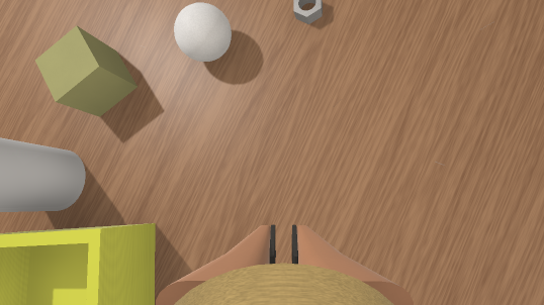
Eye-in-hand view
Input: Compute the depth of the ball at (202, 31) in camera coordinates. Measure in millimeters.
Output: 211
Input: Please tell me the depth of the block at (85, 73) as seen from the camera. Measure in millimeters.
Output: 224
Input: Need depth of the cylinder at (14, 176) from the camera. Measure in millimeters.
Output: 207
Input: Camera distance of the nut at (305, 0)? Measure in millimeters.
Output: 231
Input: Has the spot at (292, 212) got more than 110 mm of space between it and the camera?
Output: Yes.
